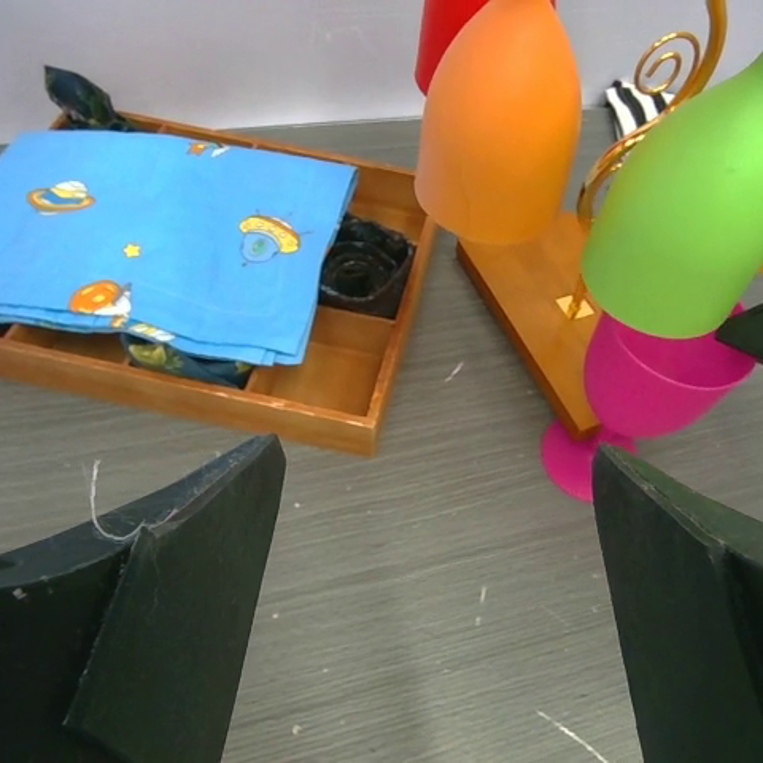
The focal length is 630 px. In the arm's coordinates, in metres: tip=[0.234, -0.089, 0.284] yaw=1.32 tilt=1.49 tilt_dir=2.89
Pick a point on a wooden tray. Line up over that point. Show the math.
Wooden tray: at (358, 353)
Where the gripper would land: (397, 670)
Error right in the image ≈ -0.043 m
Error up in the image ≈ 0.228 m
Image right, in the arm's axes = (cos(yaw), sin(yaw)) = (cos(1.32), sin(1.32)) = (0.248, 0.969)
Image up, in the arm's axes = (-sin(yaw), cos(yaw)) = (-0.969, 0.248)
Move = error right · image right + error up · image up = -0.043 · (0.248, 0.969) + 0.228 · (-0.969, 0.248) = (-0.232, 0.015) m
Goal = tip + move = (0.234, -0.089) + (-0.232, 0.015) = (0.002, -0.074) m
Length of the move = √((-0.232)² + 0.015²) = 0.232 m
Already lined up (within 0.02 m)? 0.232 ≥ 0.02, so no
